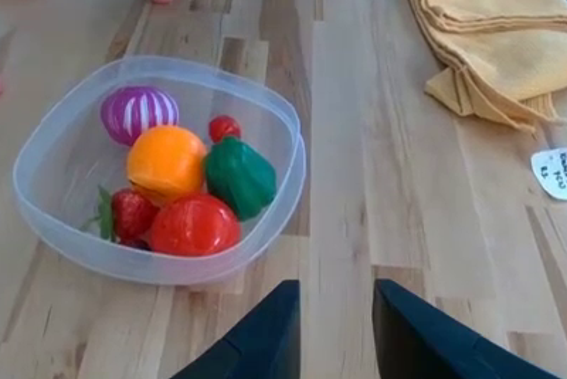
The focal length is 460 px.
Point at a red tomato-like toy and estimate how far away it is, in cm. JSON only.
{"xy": [194, 226], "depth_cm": 27.6}
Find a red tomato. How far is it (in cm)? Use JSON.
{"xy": [226, 124], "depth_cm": 34.2}
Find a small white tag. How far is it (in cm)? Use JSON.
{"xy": [553, 161], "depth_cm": 41.0}
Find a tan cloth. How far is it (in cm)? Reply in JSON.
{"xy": [496, 17], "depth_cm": 51.0}
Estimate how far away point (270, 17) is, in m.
0.482
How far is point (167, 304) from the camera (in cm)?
28.9
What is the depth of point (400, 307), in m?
0.088
